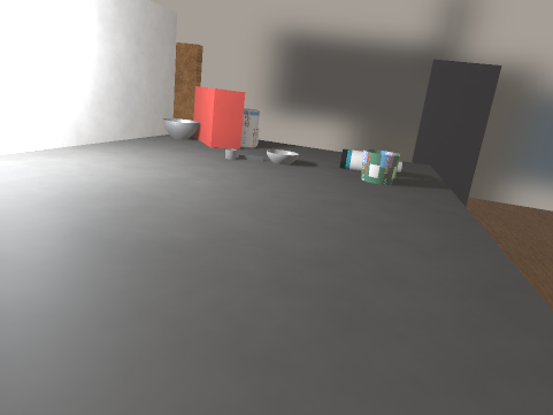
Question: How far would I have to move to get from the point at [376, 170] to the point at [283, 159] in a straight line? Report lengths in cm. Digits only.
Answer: 24

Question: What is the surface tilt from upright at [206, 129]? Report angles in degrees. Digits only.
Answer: 0

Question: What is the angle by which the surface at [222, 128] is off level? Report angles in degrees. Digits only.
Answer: 90

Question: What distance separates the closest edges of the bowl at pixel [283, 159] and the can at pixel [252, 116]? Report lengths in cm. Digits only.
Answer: 18

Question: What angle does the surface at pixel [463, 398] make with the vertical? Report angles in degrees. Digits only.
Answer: 90

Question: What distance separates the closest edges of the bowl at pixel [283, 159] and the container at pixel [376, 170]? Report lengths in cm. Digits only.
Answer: 17

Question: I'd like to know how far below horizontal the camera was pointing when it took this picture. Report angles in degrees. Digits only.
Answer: 17

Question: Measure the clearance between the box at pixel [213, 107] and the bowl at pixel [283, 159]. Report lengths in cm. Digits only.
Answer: 16

